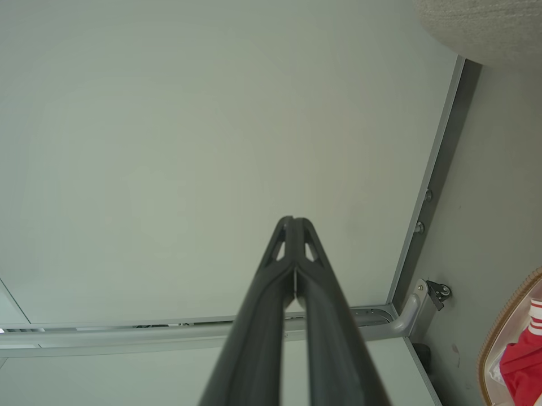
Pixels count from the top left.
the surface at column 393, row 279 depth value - 0.87 m
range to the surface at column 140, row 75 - 0.55 m
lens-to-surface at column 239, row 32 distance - 0.53 m
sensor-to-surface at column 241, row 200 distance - 0.70 m
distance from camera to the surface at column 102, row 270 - 0.78 m
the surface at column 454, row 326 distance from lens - 0.69 m
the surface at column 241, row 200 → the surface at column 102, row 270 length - 0.45 m
